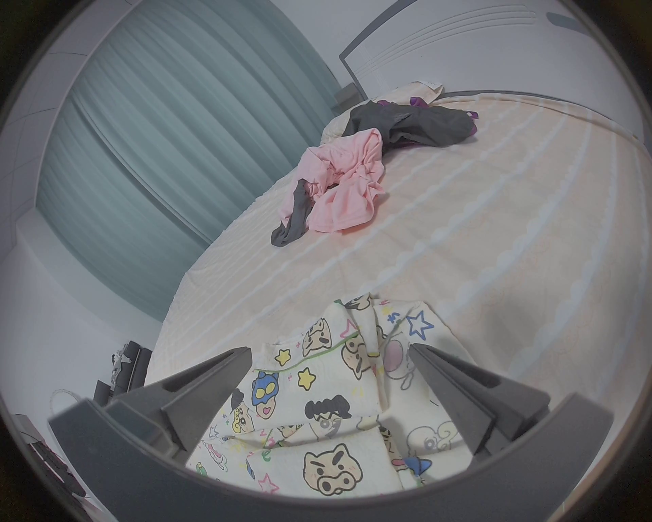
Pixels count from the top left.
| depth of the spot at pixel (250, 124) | 105.7 centimeters. |
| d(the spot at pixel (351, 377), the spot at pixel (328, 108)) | 173.4 centimeters. |
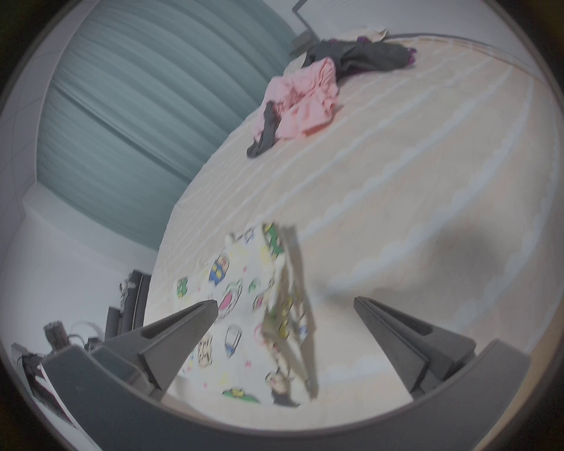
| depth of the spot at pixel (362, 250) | 13.4 centimeters. |
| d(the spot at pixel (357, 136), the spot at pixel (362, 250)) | 17.8 centimeters. |
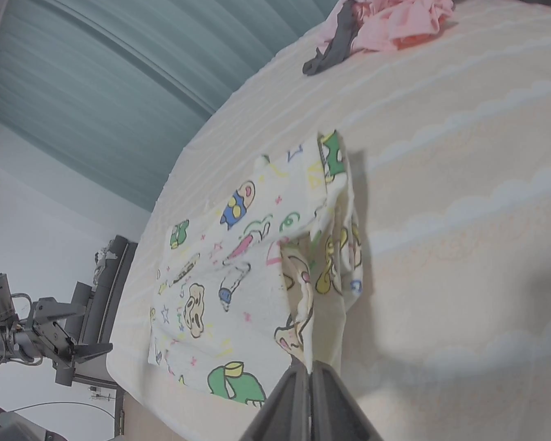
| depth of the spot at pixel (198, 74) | 135.7 centimeters. |
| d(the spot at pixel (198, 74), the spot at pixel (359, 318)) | 177.3 centimeters. |
